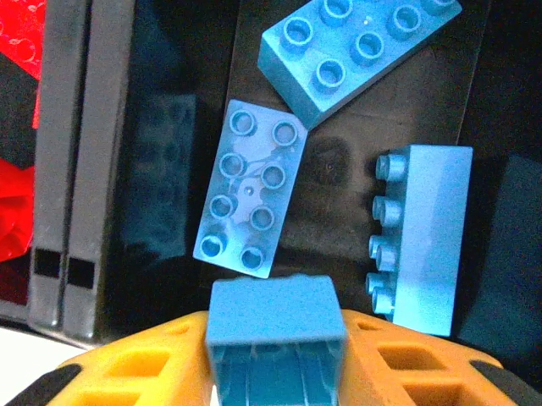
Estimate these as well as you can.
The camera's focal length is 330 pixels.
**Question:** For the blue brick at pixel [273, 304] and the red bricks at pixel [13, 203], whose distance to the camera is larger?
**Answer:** the red bricks

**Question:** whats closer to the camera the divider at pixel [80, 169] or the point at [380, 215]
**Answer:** the divider at pixel [80, 169]

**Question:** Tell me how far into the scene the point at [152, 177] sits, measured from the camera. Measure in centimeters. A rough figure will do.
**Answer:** 9 centimeters

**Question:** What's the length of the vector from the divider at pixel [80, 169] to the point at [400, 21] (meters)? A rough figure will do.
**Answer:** 0.11 meters

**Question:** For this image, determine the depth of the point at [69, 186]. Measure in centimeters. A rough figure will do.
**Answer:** 8 centimeters

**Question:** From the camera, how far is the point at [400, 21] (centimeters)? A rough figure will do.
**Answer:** 11 centimeters

